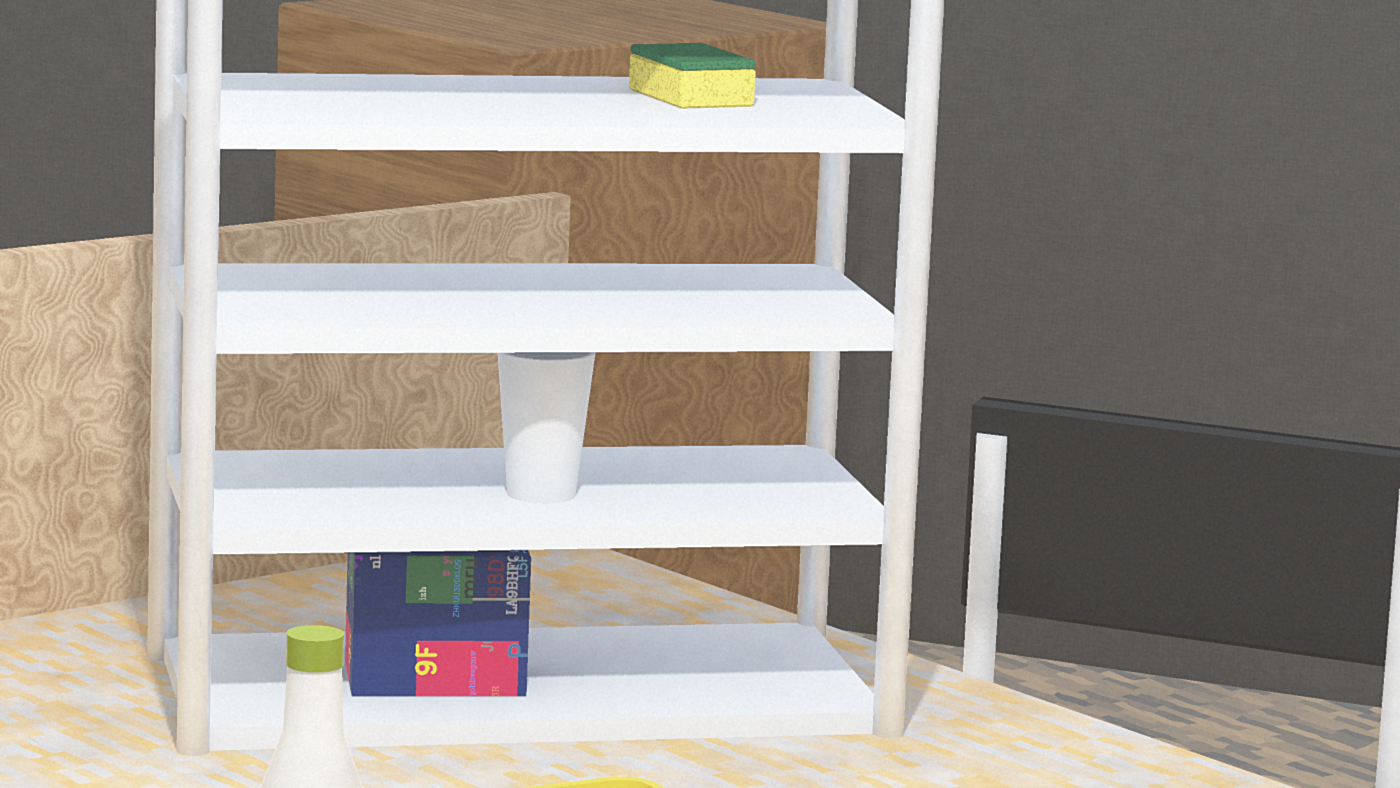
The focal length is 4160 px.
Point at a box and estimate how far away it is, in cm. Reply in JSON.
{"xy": [438, 623], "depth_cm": 279.4}
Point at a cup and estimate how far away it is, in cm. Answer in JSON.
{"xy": [544, 422], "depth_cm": 277.8}
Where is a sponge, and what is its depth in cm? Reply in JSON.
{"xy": [692, 75], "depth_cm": 276.9}
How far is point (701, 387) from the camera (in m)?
4.975
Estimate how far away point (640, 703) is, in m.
2.811
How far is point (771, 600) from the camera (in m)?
5.121
